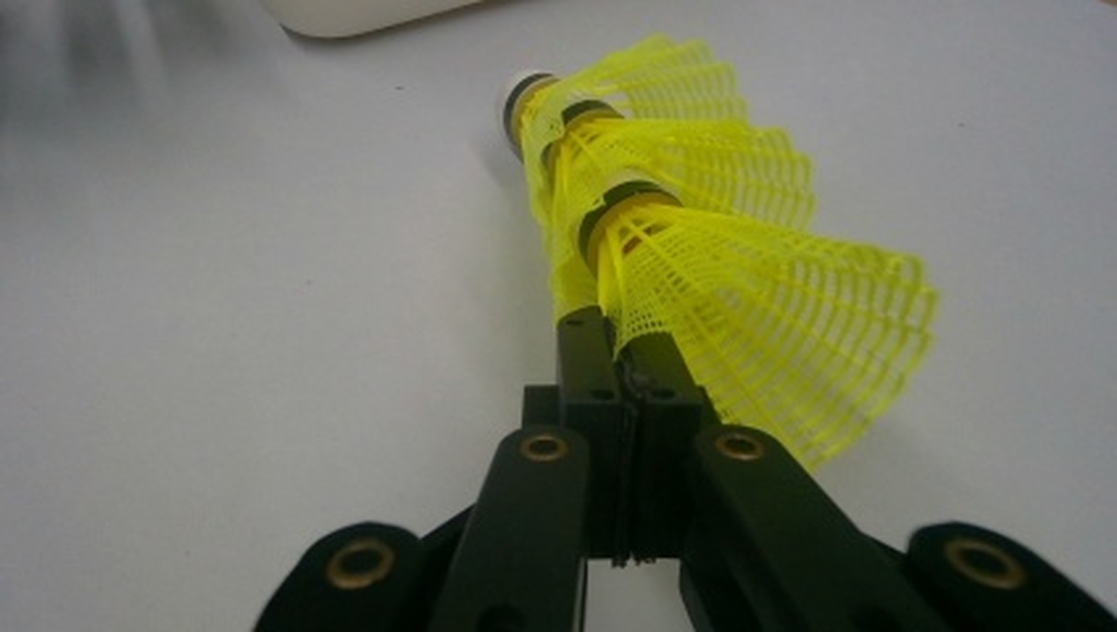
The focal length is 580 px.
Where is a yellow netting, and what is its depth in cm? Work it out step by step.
Location: (794, 309)
Endpoints: (542, 88), (867, 422)
Size in the image = √((867 - 542)² + (422 - 88)²) = 466 px
True size ≈ 12.4 cm
Distance = focal length × true size / size in the image = 580 × 12.4 / 466 = 15.4 cm
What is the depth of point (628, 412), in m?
0.080
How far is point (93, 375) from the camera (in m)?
0.147
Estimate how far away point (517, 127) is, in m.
0.177
